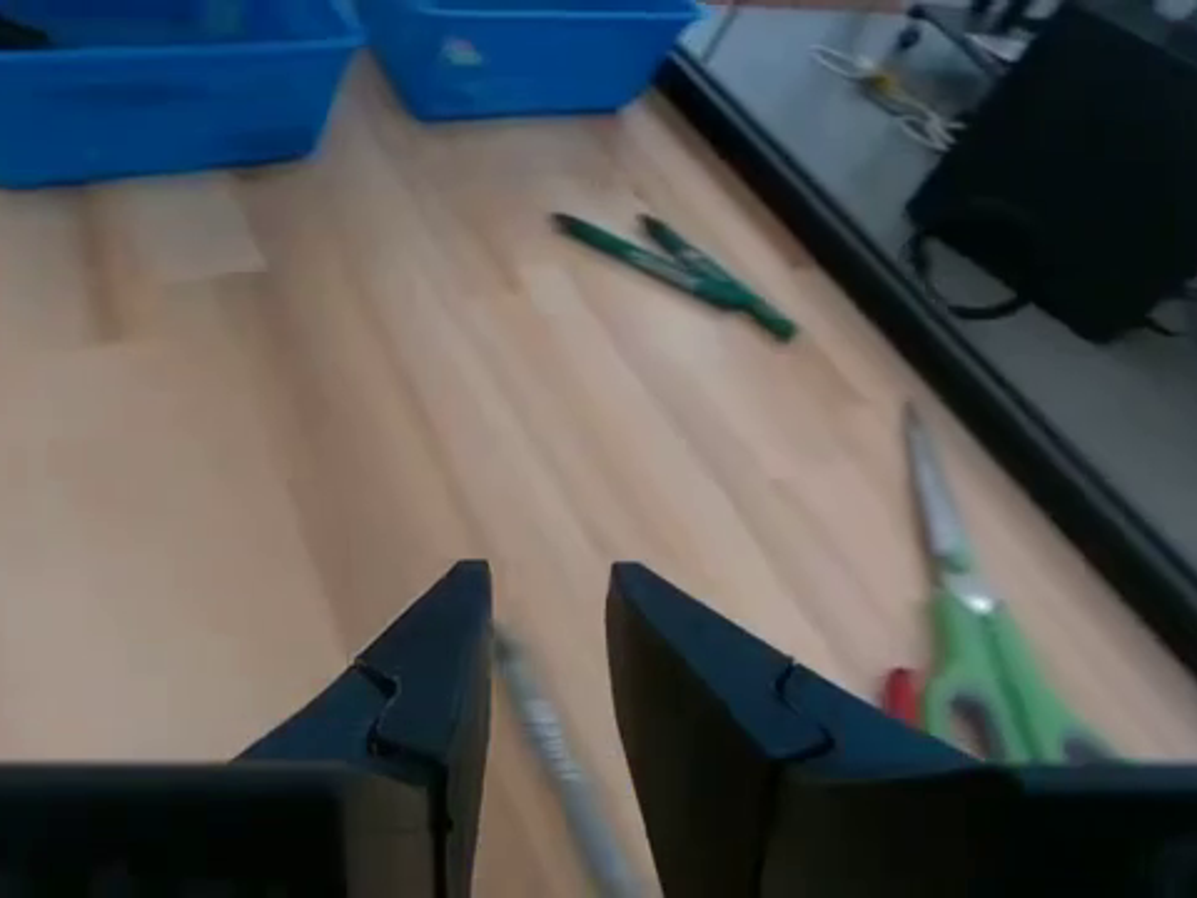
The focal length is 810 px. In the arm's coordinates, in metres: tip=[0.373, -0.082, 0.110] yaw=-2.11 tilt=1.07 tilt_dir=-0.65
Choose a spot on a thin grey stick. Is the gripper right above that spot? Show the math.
Thin grey stick: pixel (547, 744)
Where the gripper would land: (427, 833)
Offset right in the picture ≈ 0.030 m
Offset up in the picture ≈ 0.022 m
Picture right, in the arm's axes = (cos(yaw), sin(yaw)) = (cos(-2.11), sin(-2.11)) = (-0.513, -0.858)
Picture up, in the arm's axes = (-sin(yaw), cos(yaw)) = (0.858, -0.513)
Move = offset right * picture right + offset up * picture up = 0.030 * (-0.513, -0.858) + 0.022 * (0.858, -0.513) = (0.003, -0.037) m
Goal = tip + move = (0.373, -0.082) + (0.003, -0.037) = (0.376, -0.119) m
Length of the move = sqrt(0.003^2 + (-0.037)^2) = 0.037 m
Lined up (within 0.02 m)? 0.037 >= 0.02, so no
